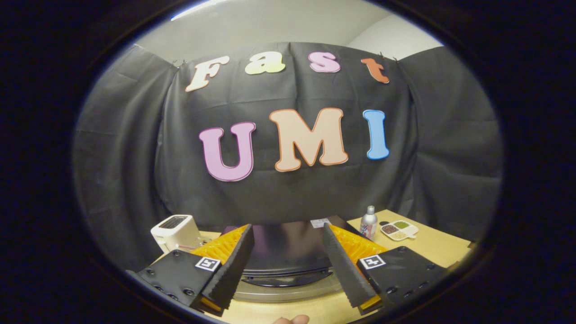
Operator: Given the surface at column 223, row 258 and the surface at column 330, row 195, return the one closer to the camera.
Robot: the surface at column 223, row 258
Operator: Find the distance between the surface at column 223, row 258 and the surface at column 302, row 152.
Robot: approximately 23.7 inches
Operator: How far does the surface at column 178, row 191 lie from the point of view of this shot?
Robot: approximately 25.1 inches
